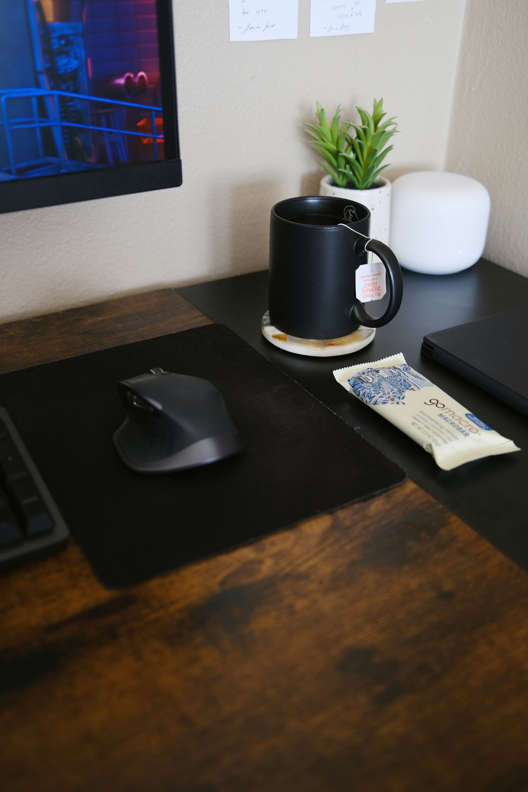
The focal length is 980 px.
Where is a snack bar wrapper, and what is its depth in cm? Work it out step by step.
Location: (422, 412)
Opposite edges: (349, 366), (507, 453)
Size in the image = √((507 − 349)² + (453 − 366)²) = 180 px
True size ≈ 14.3 cm
Depth = focal length × true size ÷ size in the image = 980 × 14.3 ÷ 180 = 77.9 cm
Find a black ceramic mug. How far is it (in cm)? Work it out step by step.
Location: (323, 267)
Opposite edges: (313, 196), (334, 337)
Size in the image = √((334 − 313)² + (337 − 196)²) = 143 px
True size ≈ 12.3 cm
Depth = focal length × true size ÷ size in the image = 980 × 12.3 ÷ 143 = 84.3 cm
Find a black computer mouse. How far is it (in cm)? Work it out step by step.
Location: (172, 424)
Opposite edges: (127, 416), (239, 436)
Size in the image = √((239 − 127)² + (436 − 416)²) = 114 px
True size ≈ 8.3 cm
Depth = focal length × true size ÷ size in the image = 980 × 8.3 ÷ 114 = 71.4 cm
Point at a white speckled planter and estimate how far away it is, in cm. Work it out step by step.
Location: (368, 200)
Opposite edges: (323, 176), (389, 219)
Size in the image = √((389 − 323)² + (219 − 176)²) = 79 px
True size ≈ 8.0 cm
Depth = focal length × true size ÷ size in the image = 980 × 8.0 ÷ 79 = 99.2 cm
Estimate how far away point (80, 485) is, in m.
0.703
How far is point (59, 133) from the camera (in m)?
0.732
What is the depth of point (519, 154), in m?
1.039
